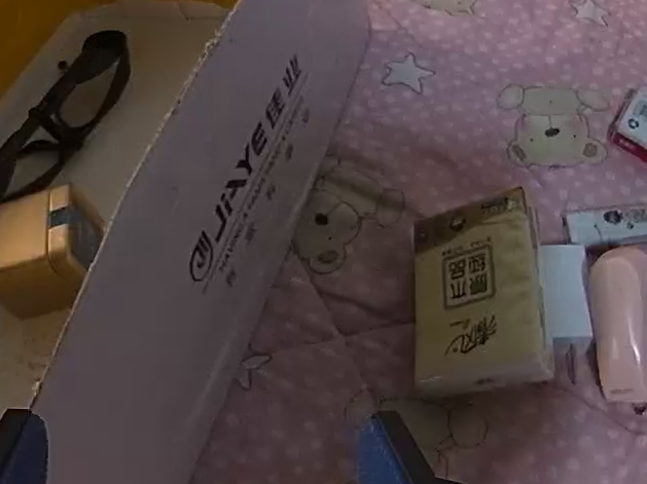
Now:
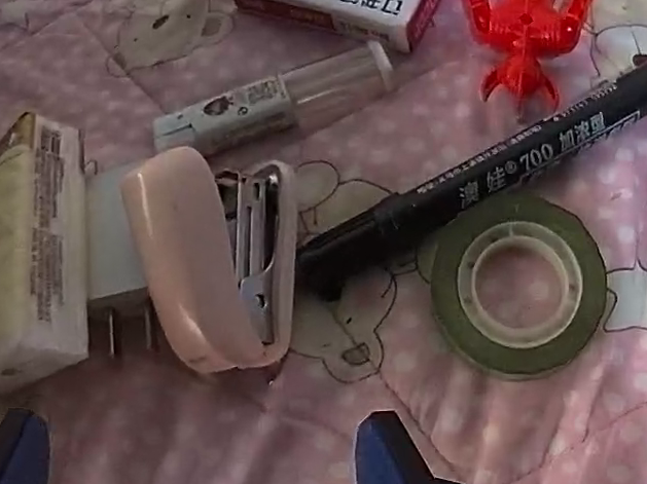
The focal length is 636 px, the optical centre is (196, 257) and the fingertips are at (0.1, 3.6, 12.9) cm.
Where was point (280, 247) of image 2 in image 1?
out of view
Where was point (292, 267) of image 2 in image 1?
out of view
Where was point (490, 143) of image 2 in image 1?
out of view
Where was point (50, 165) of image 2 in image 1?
[534, 233]
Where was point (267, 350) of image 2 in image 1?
out of view
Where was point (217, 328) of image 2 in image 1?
[646, 373]
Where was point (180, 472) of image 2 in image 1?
[579, 469]
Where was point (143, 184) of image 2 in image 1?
[608, 266]
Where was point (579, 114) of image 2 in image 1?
out of view
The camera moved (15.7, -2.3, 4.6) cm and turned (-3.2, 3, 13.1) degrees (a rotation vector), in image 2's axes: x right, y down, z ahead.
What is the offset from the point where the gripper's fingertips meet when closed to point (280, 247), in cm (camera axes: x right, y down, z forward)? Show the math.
Same point in image 1: out of view, so can't triangulate
Depth by eye ≈ 16.9 cm
Right of the camera = (x − centre x) × depth ÷ focal length = (280 − 196) × 16.9 ÷ 636 = 2.2 cm
Down from the camera = (y − centre y) × depth ÷ focal length = (247 − 257) × 16.9 ÷ 636 = -0.3 cm
Offset = (right, down, depth) − fingertips = (2.2, -0.3, 16.9) − (0.1, 3.6, 12.9) = (2.1, -3.9, 4.0) cm
Between the fingers? no
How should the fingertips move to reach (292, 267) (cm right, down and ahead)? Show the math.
Same point in image 1: out of view, so can't triangulate
Depth by eye ≈ 16.9 cm
Right of the camera = (x − centre x) × depth ÷ focal length = (292 − 196) × 16.9 ÷ 636 = 2.6 cm
Down from the camera = (y − centre y) × depth ÷ focal length = (267 − 257) × 16.9 ÷ 636 = 0.3 cm
Offset = (right, down, depth) − fingertips = (2.6, 0.3, 16.9) − (0.1, 3.6, 12.9) = (2.5, -3.3, 4.0) cm
Between the fingers? no
